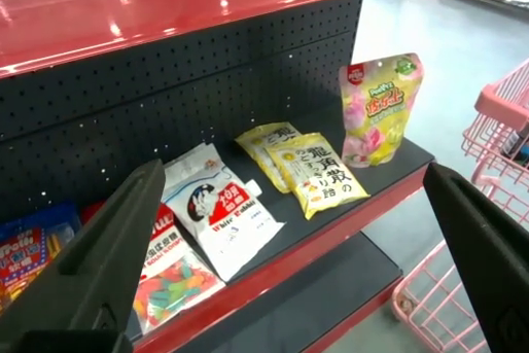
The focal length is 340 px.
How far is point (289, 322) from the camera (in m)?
0.80
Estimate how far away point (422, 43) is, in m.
2.30
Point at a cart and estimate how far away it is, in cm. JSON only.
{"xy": [434, 302], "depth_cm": 95.1}
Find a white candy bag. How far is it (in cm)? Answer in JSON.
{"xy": [224, 217], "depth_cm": 52.4}
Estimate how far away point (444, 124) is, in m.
1.64
